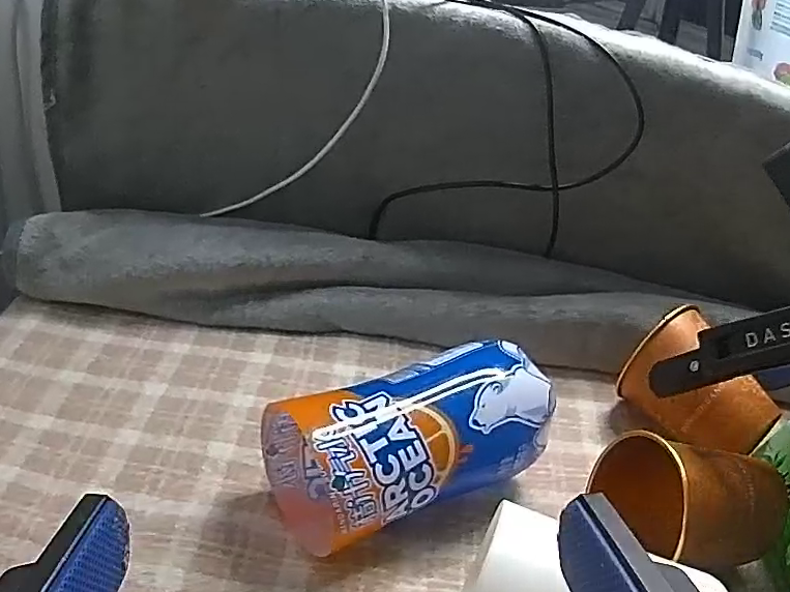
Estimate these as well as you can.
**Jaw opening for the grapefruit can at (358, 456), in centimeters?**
5.5 centimeters, roughly.

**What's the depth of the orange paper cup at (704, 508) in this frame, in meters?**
Estimated at 0.217 meters.

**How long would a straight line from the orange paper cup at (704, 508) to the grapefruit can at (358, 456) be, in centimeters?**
Straight line: 14.0 centimeters.

